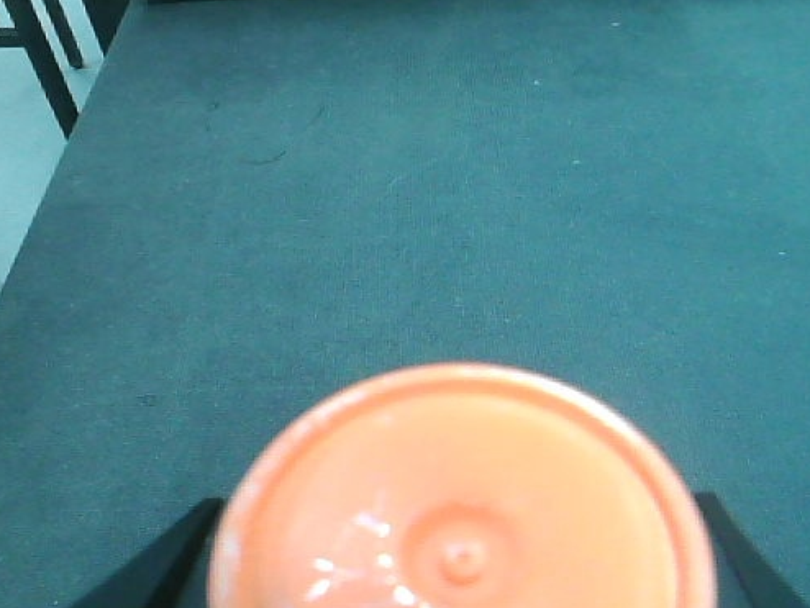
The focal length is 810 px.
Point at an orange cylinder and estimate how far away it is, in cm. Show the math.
Location: (461, 559)
Endpoints: (213, 555), (710, 555)
Size in the image = 710 - 213 = 497 px
Real size: about 5.2 cm
Distance from the camera = focal length * real size / size in the image = 810 * 5.2 / 497 = 8.5 cm
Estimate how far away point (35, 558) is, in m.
0.445
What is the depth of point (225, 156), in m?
0.673
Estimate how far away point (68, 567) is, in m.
0.440
